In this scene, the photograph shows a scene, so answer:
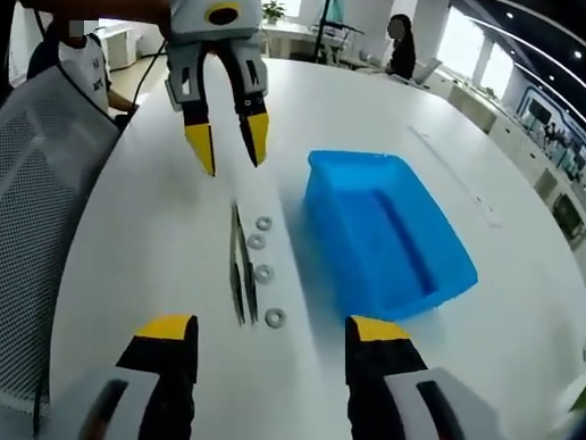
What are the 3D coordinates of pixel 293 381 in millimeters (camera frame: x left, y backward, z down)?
(-3, -140, 112)

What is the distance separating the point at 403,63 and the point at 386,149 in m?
1.993

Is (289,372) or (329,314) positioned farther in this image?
(329,314)

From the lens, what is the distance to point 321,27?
4.664 ft

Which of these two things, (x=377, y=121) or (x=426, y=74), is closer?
(x=377, y=121)

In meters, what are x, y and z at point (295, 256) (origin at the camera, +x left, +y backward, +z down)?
(-0.003, -0.210, 0.032)

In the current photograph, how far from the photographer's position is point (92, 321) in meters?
0.127

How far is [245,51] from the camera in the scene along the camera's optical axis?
177mm

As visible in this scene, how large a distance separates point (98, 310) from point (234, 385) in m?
0.121

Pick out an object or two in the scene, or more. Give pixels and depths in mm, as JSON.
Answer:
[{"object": "tweezers", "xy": [240, 264], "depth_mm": 194}]

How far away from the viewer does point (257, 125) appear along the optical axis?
0.656 feet

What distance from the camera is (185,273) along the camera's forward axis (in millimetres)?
177

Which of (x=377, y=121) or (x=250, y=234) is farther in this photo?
(x=377, y=121)

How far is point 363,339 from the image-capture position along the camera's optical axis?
8.7 cm

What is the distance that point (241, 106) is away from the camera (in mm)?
195

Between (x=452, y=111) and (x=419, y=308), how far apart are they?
99.9cm

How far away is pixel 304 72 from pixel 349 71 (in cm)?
24.9

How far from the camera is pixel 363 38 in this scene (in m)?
2.795
